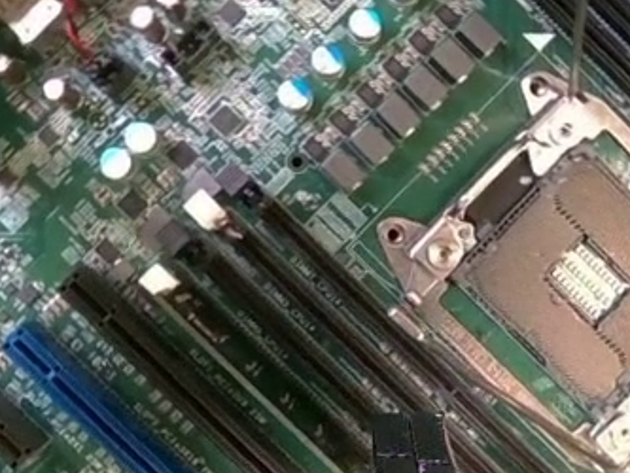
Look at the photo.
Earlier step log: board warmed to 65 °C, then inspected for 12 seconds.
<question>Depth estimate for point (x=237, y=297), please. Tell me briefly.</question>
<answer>Looking through the camera, point (x=237, y=297) is about 20 cm away.</answer>
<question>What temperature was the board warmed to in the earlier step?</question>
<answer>65 °C</answer>
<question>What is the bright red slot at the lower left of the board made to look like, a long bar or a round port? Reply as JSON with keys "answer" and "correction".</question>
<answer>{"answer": "a long bar", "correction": "The slot at the lower left is blue, not red."}</answer>
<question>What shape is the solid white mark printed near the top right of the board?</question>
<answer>It is a triangle.</answer>
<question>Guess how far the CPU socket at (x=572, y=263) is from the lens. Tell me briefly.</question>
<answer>Looking through the camera, the CPU socket at (x=572, y=263) is about 20 cm away.</answer>
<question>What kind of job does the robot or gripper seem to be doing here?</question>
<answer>It seems to be working on a computer motherboard, perhaps assembling or servicing it.</answer>
